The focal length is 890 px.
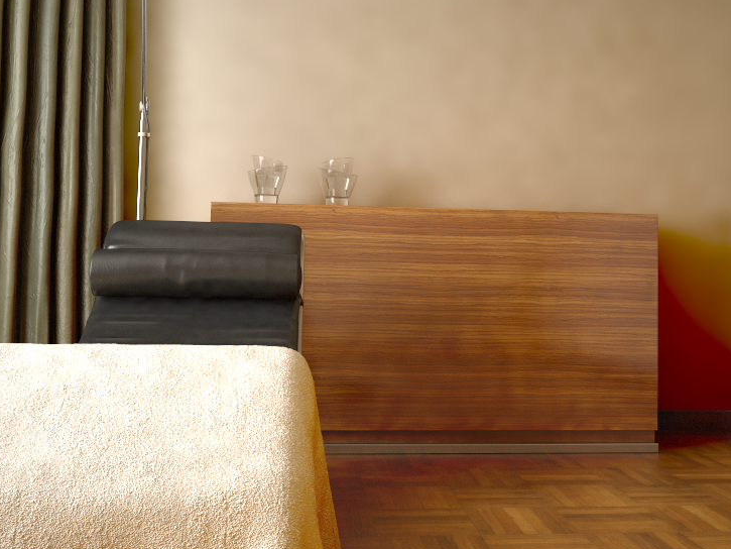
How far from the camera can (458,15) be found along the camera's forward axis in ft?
12.2

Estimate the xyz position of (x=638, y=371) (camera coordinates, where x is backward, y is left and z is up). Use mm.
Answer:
(-3326, -1027, -365)

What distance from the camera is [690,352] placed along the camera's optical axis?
3796 mm

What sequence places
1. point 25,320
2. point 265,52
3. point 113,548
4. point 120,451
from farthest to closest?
point 265,52, point 25,320, point 120,451, point 113,548

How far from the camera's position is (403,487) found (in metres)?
2.75

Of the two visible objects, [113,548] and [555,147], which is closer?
[113,548]

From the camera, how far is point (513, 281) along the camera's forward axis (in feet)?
10.8

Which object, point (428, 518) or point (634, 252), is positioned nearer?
point (428, 518)

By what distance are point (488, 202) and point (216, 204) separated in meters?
1.18

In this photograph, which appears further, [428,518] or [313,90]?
[313,90]

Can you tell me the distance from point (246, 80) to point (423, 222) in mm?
1013

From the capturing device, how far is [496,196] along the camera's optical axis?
374 centimetres

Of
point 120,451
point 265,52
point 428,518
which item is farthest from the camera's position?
point 265,52

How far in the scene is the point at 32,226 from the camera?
126 inches

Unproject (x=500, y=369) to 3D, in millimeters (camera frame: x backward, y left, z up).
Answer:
(-3290, -499, -350)

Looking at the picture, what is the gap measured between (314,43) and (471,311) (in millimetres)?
1316

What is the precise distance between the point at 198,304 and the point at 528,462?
1341 millimetres

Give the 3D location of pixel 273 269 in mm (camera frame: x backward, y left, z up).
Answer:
(-2475, 252, 14)

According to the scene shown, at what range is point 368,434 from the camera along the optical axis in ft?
10.8

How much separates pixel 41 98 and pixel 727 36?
2847 millimetres

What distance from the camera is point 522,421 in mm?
3297

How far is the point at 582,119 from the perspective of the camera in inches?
148

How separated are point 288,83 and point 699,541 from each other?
2359mm
